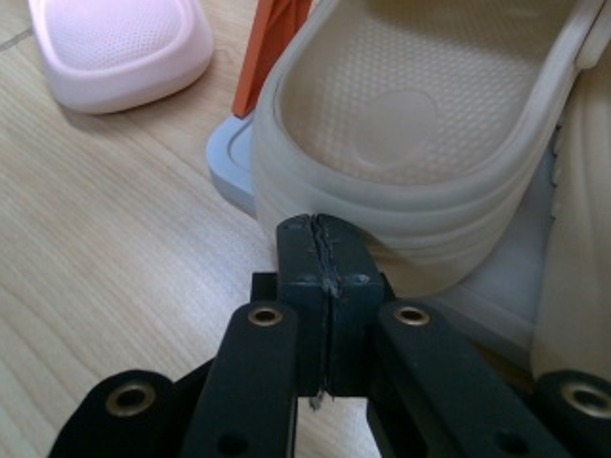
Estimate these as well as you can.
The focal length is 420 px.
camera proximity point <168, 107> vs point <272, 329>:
point <272, 329>
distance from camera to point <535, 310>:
135 mm
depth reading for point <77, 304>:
151 mm
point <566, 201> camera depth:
142 mm
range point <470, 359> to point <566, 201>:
104 mm
